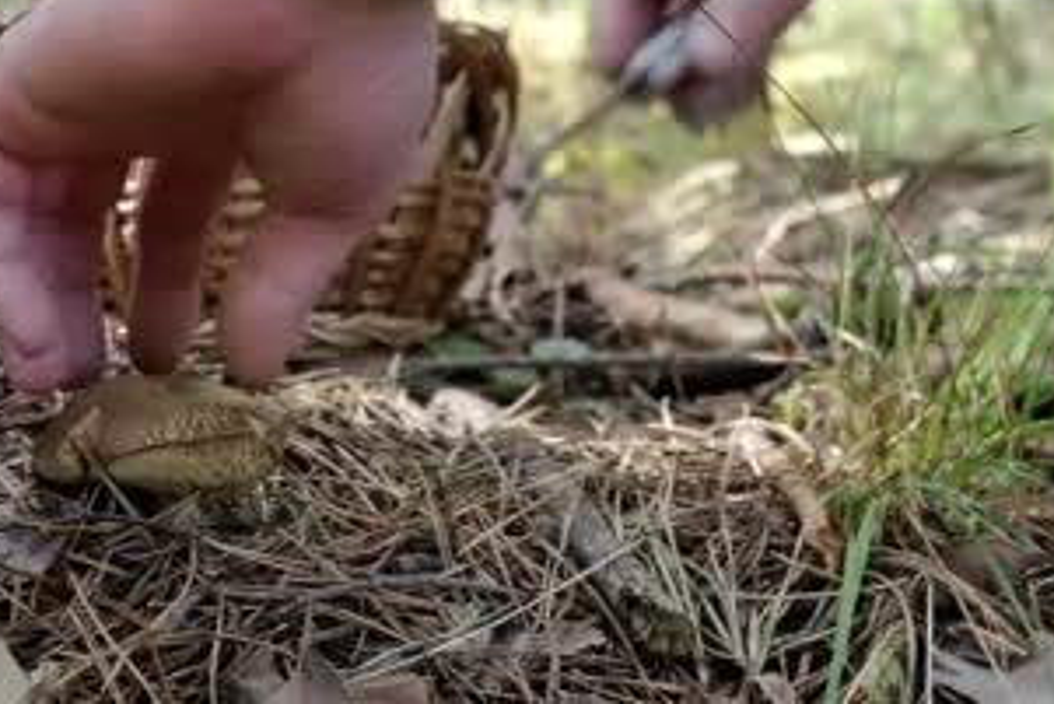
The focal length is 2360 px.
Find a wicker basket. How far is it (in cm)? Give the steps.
Pixel: (411, 225)
Edges: (120, 309), (512, 138)
Apparent size = √((512 - 120)² + (309 - 138)²) = 428 px
Physical size ≈ 27.0 cm
Depth = focal length × physical size / apparent size = 2360 × 27.0 / 428 = 148.9 cm
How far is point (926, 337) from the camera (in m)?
1.15
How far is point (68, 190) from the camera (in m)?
0.98
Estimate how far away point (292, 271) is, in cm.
94.4
